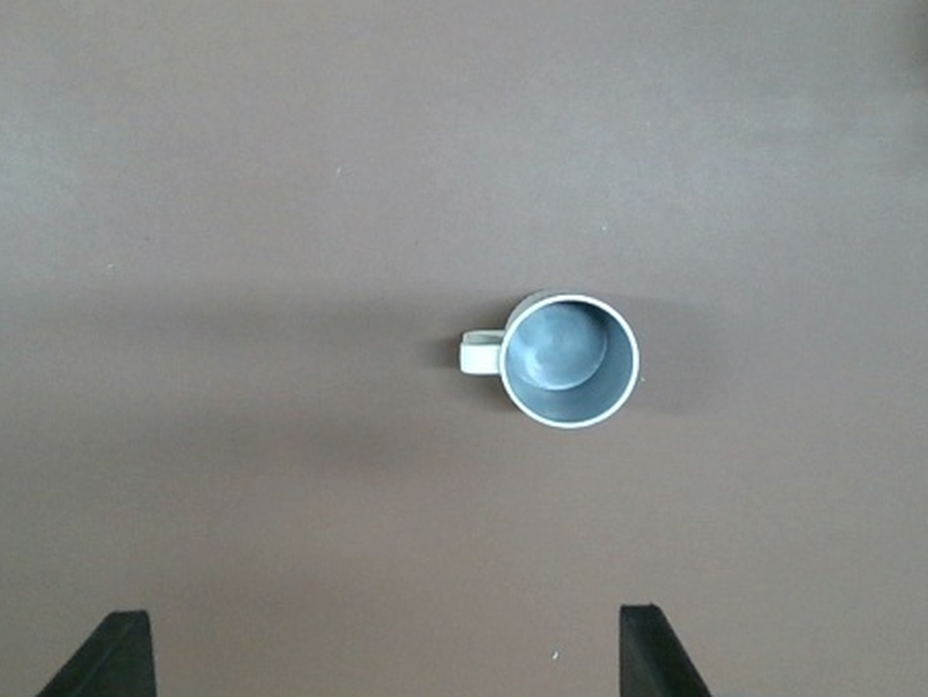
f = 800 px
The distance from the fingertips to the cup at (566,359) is 0.422 meters.
